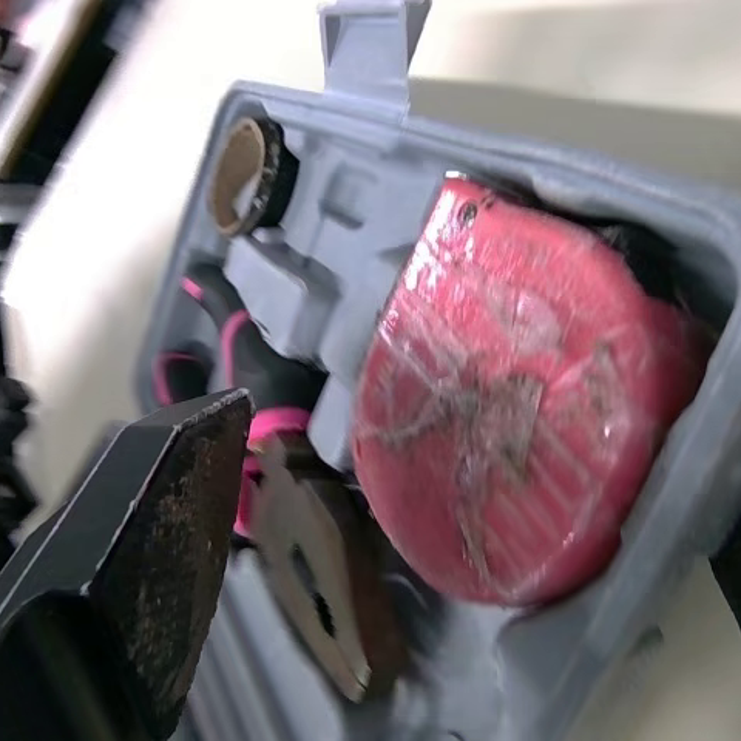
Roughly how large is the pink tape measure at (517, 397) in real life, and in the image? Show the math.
Physical span ≈ 5.8 cm
Endpoints: (430, 585), (593, 235)
Span in the image = √((593 - 430)² + (585 - 235)²) = 386 px
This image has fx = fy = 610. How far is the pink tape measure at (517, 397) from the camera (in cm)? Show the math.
Depth = focal length × physical span / span in the image = 610 × 5.8 / 386 = 9.2 cm
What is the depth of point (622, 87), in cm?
12.6
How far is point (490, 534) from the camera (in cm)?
8.5
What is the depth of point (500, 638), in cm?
8.8
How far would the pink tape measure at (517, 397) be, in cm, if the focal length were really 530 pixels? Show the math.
Depth = focal length × physical span / span in the image = 530 × 5.8 / 386 = 8.0 cm
